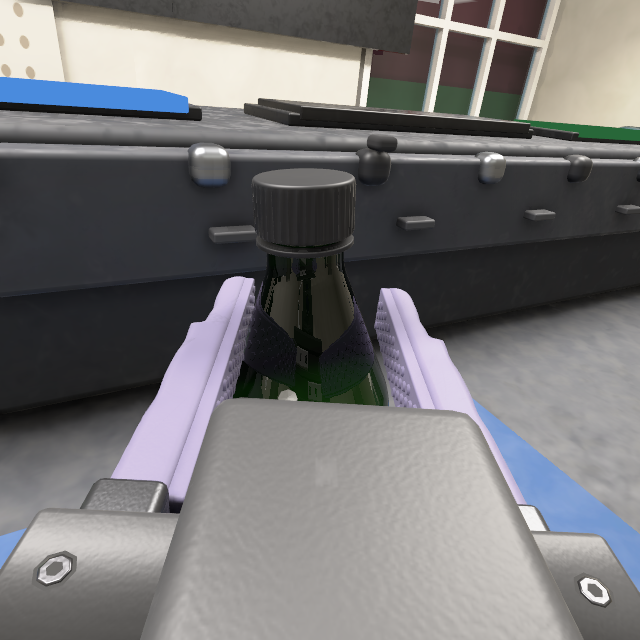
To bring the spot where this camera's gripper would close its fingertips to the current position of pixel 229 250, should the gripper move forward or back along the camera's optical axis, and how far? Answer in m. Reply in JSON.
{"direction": "forward", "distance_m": 0.416}

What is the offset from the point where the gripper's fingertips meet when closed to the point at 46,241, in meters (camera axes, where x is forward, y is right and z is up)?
(0.312, -0.300, 0.080)

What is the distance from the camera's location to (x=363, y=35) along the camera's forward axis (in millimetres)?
2789

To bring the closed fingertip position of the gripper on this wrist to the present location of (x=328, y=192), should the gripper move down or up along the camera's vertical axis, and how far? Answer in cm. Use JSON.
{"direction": "up", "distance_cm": 2.7}

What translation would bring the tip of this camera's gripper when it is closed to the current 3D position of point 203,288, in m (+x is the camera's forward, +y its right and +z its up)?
(0.478, -0.172, 0.040)

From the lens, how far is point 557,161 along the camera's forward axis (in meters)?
0.809

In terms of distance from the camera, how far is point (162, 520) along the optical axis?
5.9 cm

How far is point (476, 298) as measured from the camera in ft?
3.137

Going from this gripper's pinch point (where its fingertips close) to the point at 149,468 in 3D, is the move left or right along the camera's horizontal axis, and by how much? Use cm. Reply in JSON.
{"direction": "left", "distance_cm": 3.0}

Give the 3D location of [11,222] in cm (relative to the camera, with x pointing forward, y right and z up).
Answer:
(45.7, -32.4, 10.2)

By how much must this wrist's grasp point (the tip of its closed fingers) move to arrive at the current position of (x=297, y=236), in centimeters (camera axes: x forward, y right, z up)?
(-5.1, -0.5, 1.6)

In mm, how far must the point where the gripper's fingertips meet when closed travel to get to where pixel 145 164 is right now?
413

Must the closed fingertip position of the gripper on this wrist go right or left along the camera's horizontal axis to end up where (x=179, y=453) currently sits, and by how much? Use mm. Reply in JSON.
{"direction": "left", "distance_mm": 25}

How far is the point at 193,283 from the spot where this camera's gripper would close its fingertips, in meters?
0.504

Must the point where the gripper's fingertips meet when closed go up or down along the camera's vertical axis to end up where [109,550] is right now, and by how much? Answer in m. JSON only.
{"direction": "down", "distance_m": 0.036}

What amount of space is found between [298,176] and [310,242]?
2.1cm

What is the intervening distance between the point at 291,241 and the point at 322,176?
22mm

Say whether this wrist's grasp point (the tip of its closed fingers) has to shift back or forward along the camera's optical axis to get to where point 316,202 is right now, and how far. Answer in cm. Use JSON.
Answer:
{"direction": "back", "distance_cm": 5.4}

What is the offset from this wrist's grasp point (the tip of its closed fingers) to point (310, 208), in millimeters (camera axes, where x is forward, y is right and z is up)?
(-53, -1, 23)

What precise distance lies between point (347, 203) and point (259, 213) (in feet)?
0.081
